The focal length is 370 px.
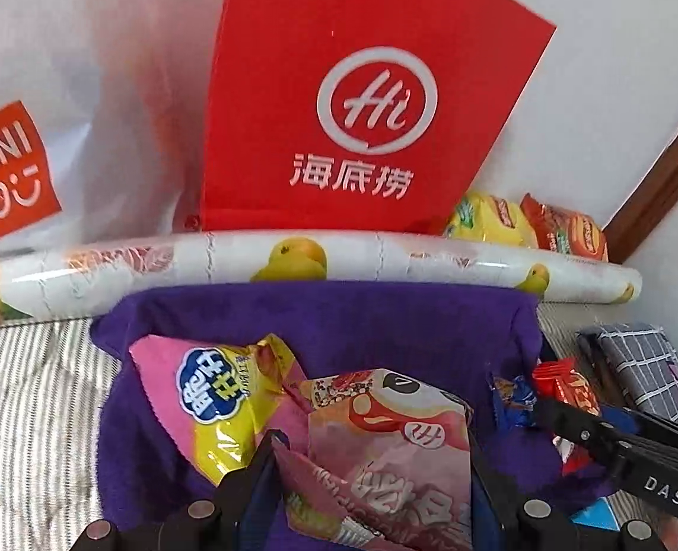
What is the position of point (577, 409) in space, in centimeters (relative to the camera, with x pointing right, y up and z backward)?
(12.6, -6.6, -15.2)

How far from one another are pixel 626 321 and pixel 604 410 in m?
0.39

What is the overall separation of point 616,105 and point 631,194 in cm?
22.7

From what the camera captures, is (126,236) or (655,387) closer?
(126,236)

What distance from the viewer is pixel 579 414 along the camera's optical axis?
0.491ft

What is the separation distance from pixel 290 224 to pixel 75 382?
0.20 m

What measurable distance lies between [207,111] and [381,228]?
175 millimetres

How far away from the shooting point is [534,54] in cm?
21.4

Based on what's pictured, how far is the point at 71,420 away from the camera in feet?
0.57

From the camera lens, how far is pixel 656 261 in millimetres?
493

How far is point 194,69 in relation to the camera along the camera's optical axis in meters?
0.26

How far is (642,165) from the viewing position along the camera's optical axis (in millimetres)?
458

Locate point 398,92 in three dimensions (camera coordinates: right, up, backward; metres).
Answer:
(0.038, 0.129, -0.228)

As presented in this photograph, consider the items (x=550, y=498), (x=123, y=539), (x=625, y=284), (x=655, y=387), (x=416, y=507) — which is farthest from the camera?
(x=625, y=284)

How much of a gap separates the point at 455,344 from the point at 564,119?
0.35 m

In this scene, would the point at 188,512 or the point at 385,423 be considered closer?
the point at 188,512

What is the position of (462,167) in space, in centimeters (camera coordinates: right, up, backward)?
(10.1, 9.5, -28.8)

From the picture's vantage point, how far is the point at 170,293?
21.9cm

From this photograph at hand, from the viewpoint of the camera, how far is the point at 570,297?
0.38 m

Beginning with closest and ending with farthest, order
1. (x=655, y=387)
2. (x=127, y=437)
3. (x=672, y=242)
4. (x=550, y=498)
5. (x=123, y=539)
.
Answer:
(x=123, y=539) → (x=127, y=437) → (x=550, y=498) → (x=655, y=387) → (x=672, y=242)

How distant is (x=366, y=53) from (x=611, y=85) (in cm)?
39.0

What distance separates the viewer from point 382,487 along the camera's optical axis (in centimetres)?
8.0

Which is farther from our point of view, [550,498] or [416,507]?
[550,498]
